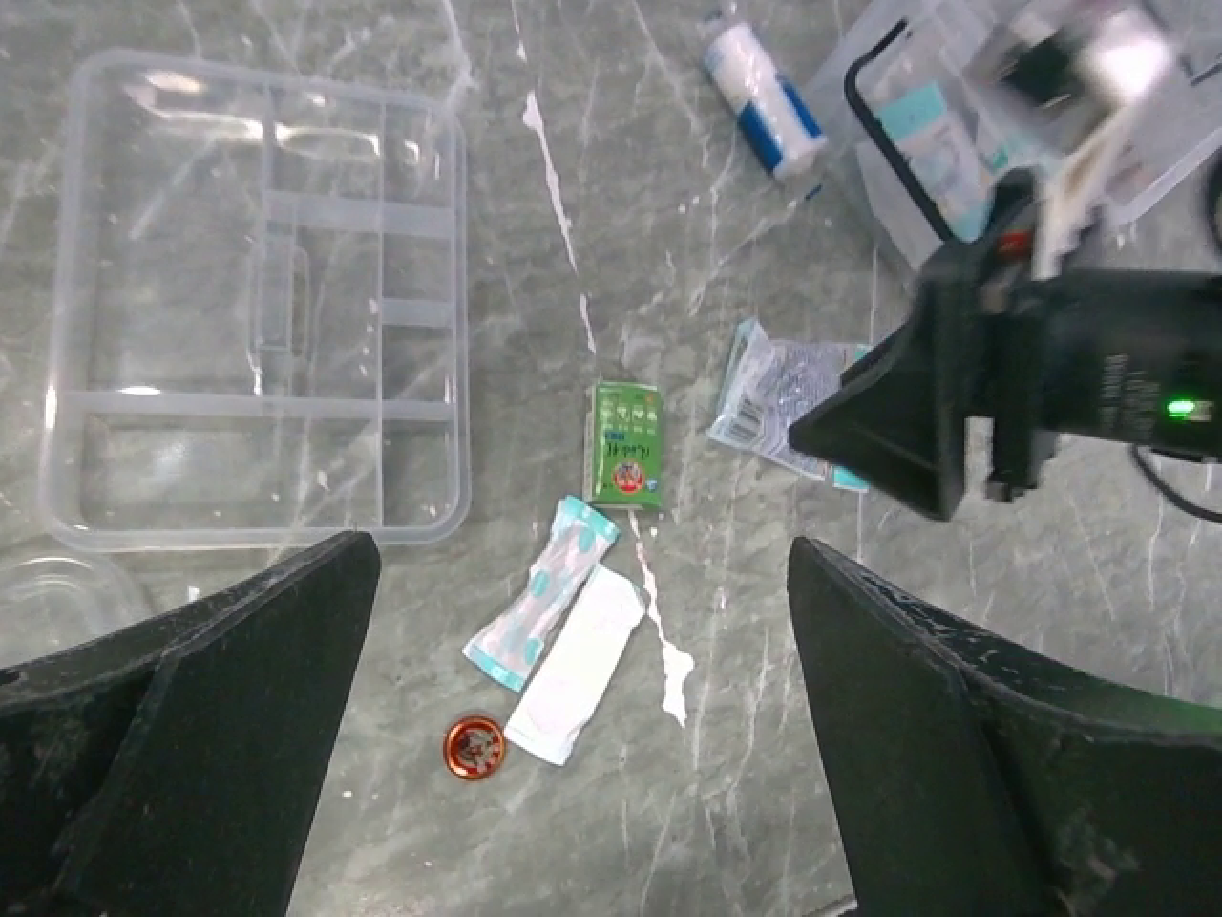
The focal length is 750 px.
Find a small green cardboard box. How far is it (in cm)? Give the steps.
Location: (625, 442)
Endpoints: (623, 383), (623, 509)
Apparent span = 509 − 383 = 126 px
Real span ≈ 5.9 cm
Distance from the camera = focal length × real span / apparent span = 750 × 5.9 / 126 = 35.1 cm
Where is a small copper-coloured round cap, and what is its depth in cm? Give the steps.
Location: (474, 747)
Endpoints: (475, 715), (475, 780)
Apparent span = 780 − 715 = 65 px
Real span ≈ 2.6 cm
Distance from the camera = focal length × real span / apparent span = 750 × 2.6 / 65 = 30.0 cm
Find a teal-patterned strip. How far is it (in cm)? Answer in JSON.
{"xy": [543, 597], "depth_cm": 33.4}
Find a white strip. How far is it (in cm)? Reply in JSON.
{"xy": [579, 675], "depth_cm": 33.3}
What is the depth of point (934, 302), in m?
0.232
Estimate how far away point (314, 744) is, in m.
0.120
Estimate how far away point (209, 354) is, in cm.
31.6
